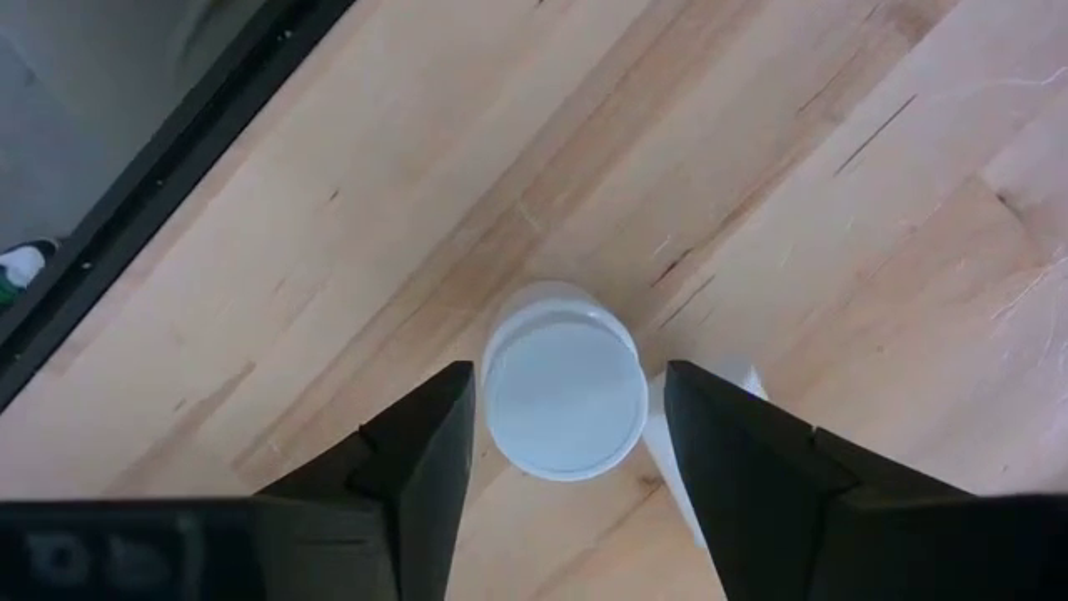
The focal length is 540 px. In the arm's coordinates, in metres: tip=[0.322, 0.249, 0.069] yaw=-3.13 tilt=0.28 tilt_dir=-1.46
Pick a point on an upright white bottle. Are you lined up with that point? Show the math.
Upright white bottle: at (564, 398)
Spot straight below the gripper: (583, 383)
Offset right in the picture ≈ -0.004 m
Offset up in the picture ≈ -0.003 m
Picture right, in the arm's axes = (cos(yaw), sin(yaw)) = (cos(-3.13), sin(-3.13)) = (-1.000, -0.012)
Picture up, in the arm's axes = (-sin(yaw), cos(yaw)) = (0.012, -1.000)
Move = offset right × picture right + offset up × picture up = -0.004 × (-1.000, -0.012) + (-0.003) × (0.012, -1.000) = (0.004, 0.003) m
Goal = tip + move = (0.322, 0.249) + (0.004, 0.003) = (0.326, 0.252) m
Length of the move = √(0.004² + 0.003²) = 0.005 m
Lined up (within 0.02 m)? 0.005 < 0.02, so yes
